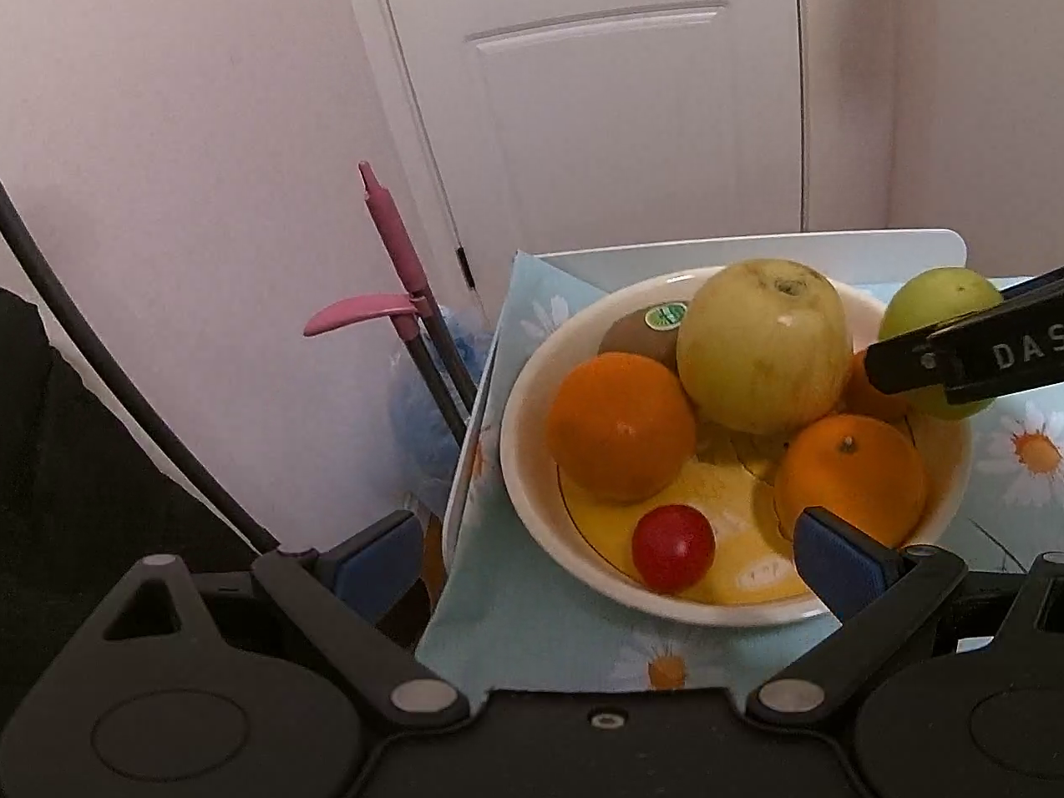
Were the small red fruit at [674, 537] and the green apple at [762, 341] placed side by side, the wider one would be the green apple.
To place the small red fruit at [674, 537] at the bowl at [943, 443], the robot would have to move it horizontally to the right in the image.
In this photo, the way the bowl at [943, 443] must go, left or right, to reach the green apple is left.
